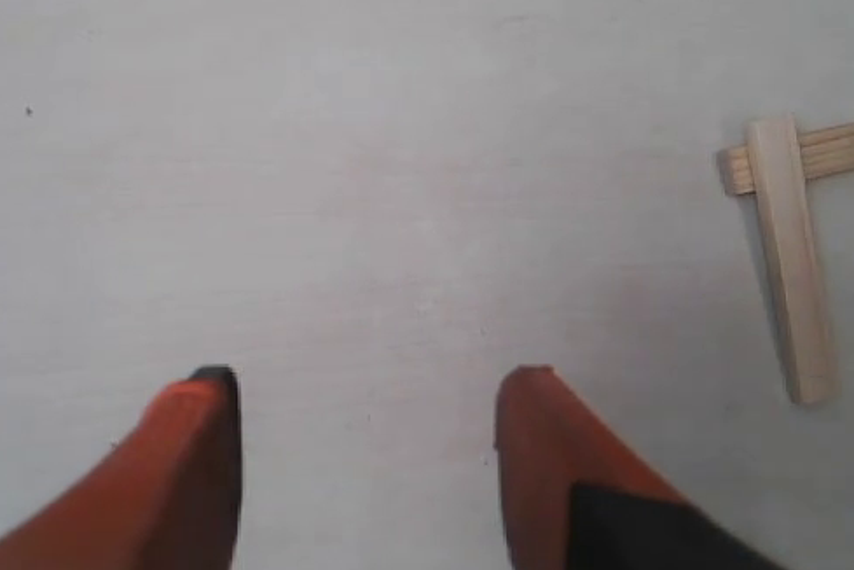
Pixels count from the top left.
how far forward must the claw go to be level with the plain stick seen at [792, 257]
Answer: ~20.0 cm.
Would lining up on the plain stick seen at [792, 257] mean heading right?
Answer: Yes.
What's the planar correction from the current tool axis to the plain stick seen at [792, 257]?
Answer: Right by 16.0 cm; down by 6.5 cm.
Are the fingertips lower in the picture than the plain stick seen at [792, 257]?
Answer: Yes.
